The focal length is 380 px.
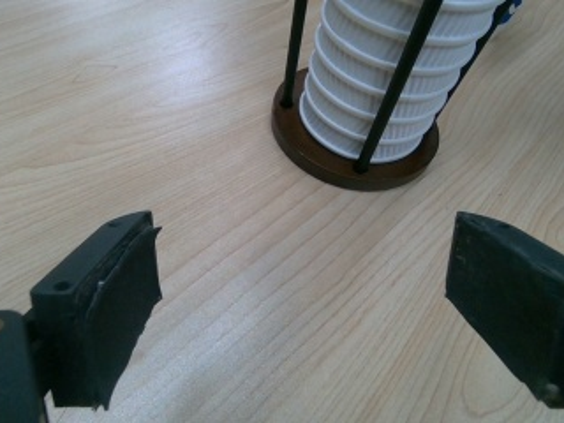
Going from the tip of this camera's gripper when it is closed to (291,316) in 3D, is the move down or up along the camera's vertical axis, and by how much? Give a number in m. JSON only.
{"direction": "down", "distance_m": 0.041}

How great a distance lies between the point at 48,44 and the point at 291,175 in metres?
0.197

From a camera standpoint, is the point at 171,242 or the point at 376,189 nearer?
the point at 171,242

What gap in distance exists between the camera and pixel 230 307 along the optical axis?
0.171 metres

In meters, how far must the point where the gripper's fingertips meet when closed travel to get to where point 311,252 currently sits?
0.083

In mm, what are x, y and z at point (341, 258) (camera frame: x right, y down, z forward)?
(30, 24, 195)

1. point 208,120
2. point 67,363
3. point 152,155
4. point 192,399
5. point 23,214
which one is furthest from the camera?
point 208,120

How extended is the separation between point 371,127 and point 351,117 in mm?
12

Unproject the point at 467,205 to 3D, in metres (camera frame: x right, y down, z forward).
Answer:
(0.109, -0.004, 0.230)

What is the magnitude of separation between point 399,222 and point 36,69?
24.8 centimetres

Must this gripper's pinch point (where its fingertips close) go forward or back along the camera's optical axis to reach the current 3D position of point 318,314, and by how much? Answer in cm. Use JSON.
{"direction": "forward", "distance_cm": 6.3}

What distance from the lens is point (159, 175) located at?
0.207 metres

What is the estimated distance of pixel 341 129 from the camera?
0.677ft

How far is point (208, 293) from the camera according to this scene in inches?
6.81

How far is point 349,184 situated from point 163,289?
116 millimetres

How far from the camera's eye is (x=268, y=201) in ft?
0.682

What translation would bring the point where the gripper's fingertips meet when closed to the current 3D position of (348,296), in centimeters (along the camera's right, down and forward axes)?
(2.7, 3.4, 7.0)

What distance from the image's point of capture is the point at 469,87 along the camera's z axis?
0.986 ft

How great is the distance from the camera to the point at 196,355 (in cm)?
15.7

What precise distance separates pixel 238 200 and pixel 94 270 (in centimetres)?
13.8

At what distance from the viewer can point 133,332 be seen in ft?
0.278

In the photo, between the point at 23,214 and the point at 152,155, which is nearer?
the point at 23,214

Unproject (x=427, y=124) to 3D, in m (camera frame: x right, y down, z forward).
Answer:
(0.079, -0.048, 0.213)

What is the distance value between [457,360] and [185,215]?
0.474ft

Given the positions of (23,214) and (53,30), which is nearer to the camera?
(23,214)

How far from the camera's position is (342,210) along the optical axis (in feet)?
0.697

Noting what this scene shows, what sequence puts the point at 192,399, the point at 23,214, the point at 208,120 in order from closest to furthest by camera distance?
the point at 192,399
the point at 23,214
the point at 208,120
